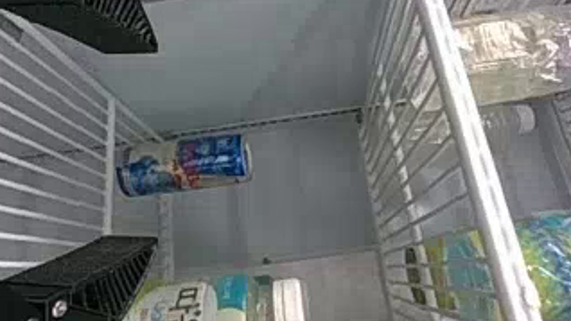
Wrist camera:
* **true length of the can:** 13 cm
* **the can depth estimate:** 39 cm
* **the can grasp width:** 5 cm
